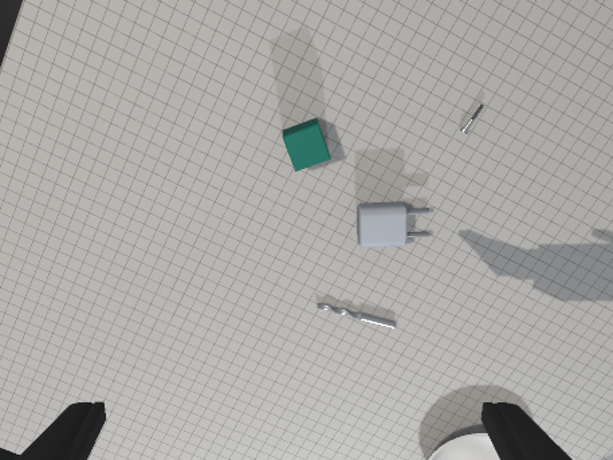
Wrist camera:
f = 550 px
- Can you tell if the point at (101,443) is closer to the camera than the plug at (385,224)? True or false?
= False.
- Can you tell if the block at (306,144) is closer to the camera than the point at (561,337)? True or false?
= True.
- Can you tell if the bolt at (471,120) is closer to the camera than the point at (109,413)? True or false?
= True.
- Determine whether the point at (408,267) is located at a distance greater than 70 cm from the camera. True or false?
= False.
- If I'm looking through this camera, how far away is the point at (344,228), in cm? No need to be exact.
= 44
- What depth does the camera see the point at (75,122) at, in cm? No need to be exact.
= 40
